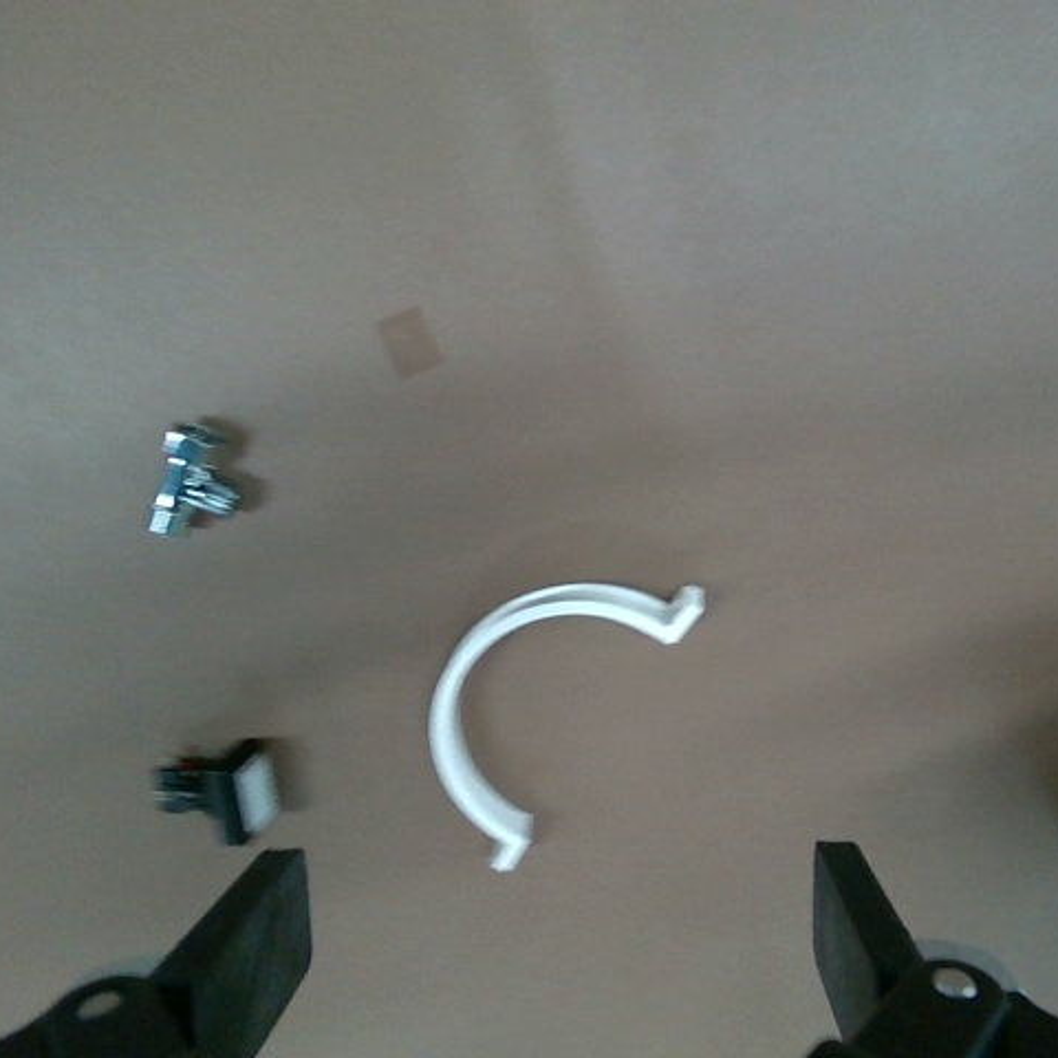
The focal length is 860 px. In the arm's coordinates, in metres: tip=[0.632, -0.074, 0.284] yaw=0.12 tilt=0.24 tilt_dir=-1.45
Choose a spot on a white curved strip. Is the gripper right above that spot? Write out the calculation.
White curved strip: at (660, 618)
Going straight down, the gripper lands at: (596, 475)
Gap right in the picture: about 0.031 m
Gap up in the picture: about -0.073 m
Picture right, in the arm's axes = (cos(yaw), sin(yaw)) = (cos(0.12), sin(0.12)) = (0.993, 0.120)
Picture up, in the arm's axes = (-sin(yaw), cos(yaw)) = (-0.120, 0.993)
Move = gap right * picture right + gap up * picture up = 0.031 * (0.993, 0.120) + (-0.073) * (-0.120, 0.993) = (0.040, -0.069) m
Target = tip + move = (0.632, -0.074) + (0.040, -0.069) = (0.672, -0.143) m
Distance to move = sqrt(0.040^2 + (-0.069)^2) = 0.080 m
Lined up (within 0.02 m)? 0.080 >= 0.02, so no
